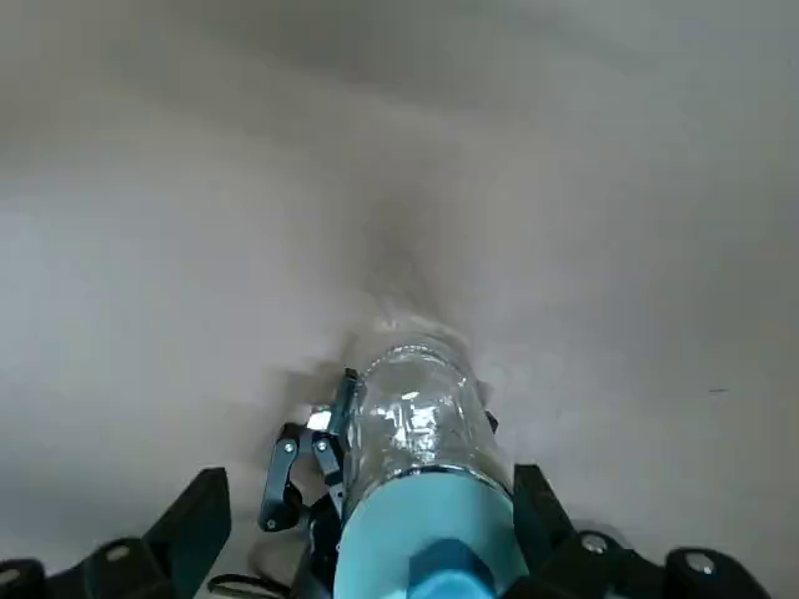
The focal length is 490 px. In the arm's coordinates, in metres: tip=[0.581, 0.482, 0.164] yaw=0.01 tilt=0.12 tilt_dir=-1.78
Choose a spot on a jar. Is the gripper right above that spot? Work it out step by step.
Jar: at (412, 418)
Going straight down, the gripper lands at: (394, 331)
Offset right in the image ≈ 0.012 m
Offset up in the image ≈ -0.003 m
Image right, in the arm's axes = (cos(yaw), sin(yaw)) = (cos(0.01), sin(0.01)) = (1.000, 0.010)
Image up, in the arm's axes = (-sin(yaw), cos(yaw)) = (-0.010, 1.000)
Move = offset right · image right + offset up · image up = 0.012 · (1.000, 0.010) + (-0.003) · (-0.010, 1.000) = (0.012, -0.003) m
Target = tip + move = (0.581, 0.482) + (0.012, -0.003) = (0.593, 0.479) m
Length of the move = √(0.012² + (-0.003)²) = 0.012 m
Lined up (within 0.02 m)? 0.012 < 0.02, so yes
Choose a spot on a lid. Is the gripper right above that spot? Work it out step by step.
Lid: at (425, 538)
Going straight down, the gripper lands at: (394, 331)
Offset right in the image ≈ 0.016 m
Offset up in the image ≈ -0.008 m
Image right, in the arm's axes = (cos(yaw), sin(yaw)) = (cos(0.01), sin(0.01)) = (1.000, 0.010)
Image up, in the arm's axes = (-sin(yaw), cos(yaw)) = (-0.010, 1.000)
Move = offset right · image right + offset up · image up = 0.016 · (1.000, 0.010) + (-0.008) · (-0.010, 1.000) = (0.016, -0.008) m
Target = tip + move = (0.581, 0.482) + (0.016, -0.008) = (0.597, 0.474) m
Length of the move = √(0.016² + (-0.008)²) = 0.018 m
Lined up (within 0.02 m)? 0.018 < 0.02, so yes
